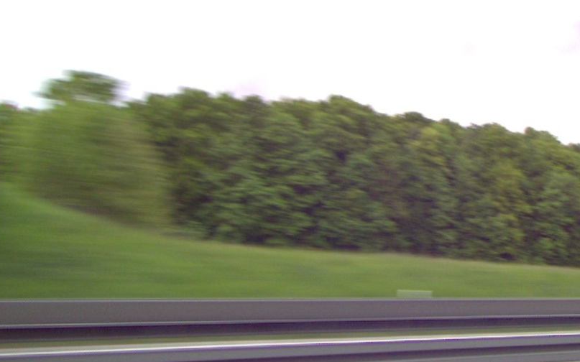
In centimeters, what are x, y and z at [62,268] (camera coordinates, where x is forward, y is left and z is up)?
(2419, 717, -279)

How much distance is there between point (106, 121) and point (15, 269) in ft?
64.5

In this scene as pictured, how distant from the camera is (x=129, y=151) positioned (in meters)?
40.7

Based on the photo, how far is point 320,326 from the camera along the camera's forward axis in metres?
9.45

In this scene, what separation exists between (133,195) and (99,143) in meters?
3.41

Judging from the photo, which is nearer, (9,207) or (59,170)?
(9,207)

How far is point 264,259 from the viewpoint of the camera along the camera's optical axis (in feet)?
91.6

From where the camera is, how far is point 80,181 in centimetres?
3844

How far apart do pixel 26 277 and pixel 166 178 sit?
1980 cm

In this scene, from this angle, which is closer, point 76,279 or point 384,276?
point 76,279

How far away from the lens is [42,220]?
28042mm

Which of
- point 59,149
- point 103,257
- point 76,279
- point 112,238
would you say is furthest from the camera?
point 59,149

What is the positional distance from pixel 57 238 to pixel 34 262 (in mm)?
1949

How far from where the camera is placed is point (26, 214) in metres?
27.9

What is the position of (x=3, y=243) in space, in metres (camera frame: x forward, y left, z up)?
(25.21, 9.26, -2.09)

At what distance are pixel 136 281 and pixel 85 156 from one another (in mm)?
16607

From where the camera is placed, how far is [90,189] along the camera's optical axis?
128ft

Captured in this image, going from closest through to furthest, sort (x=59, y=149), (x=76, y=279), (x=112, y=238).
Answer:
1. (x=76, y=279)
2. (x=112, y=238)
3. (x=59, y=149)

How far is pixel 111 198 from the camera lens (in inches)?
1558

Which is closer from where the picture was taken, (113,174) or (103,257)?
(103,257)

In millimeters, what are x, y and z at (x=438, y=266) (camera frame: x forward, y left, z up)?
(30328, -6467, -3575)

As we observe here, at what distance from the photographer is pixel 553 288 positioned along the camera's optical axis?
29657mm

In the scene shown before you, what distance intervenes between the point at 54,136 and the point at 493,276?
77.0 feet
